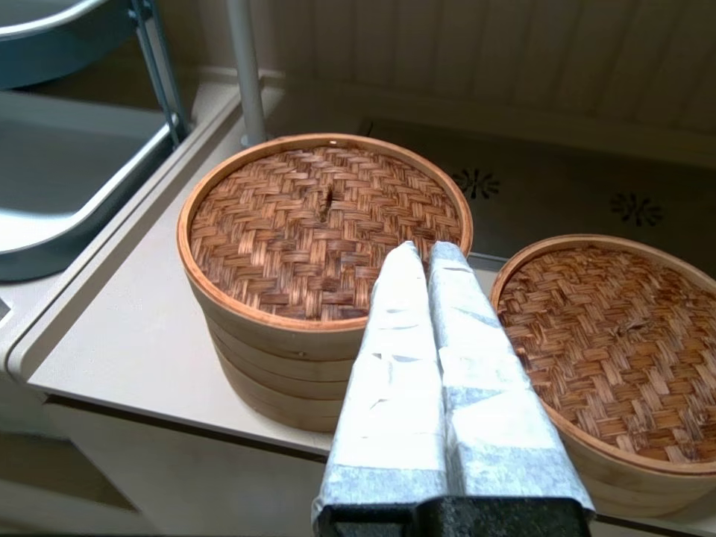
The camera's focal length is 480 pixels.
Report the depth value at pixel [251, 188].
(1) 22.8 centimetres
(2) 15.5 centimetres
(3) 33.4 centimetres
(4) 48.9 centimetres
4
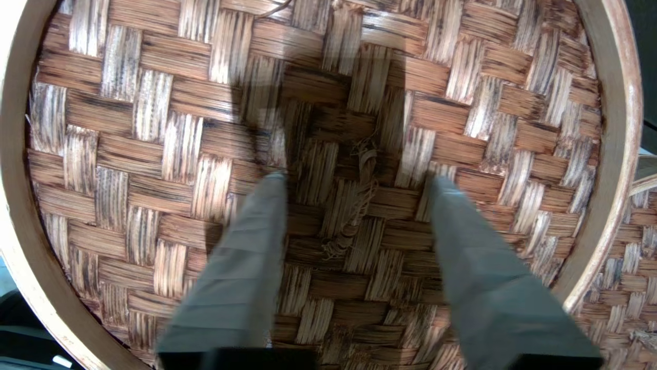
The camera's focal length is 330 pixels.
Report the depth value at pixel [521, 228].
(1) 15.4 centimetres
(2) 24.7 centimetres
1
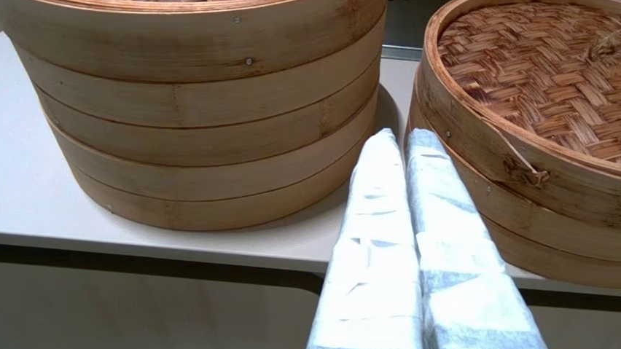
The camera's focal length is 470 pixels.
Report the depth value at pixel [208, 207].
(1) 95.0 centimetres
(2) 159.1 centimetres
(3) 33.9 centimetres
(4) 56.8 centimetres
3
